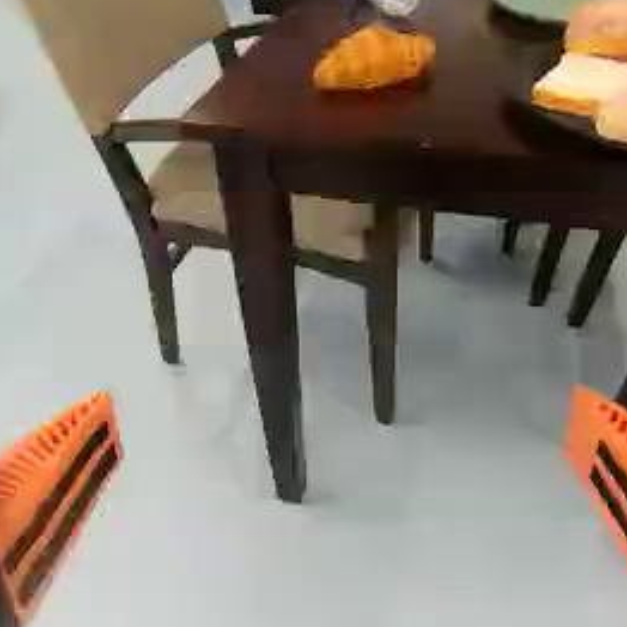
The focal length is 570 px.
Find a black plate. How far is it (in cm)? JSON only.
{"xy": [551, 125], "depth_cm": 51.4}
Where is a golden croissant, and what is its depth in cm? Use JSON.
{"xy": [376, 58], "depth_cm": 56.1}
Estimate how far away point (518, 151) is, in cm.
47.9
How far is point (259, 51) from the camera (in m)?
0.639
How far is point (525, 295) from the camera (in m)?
1.360
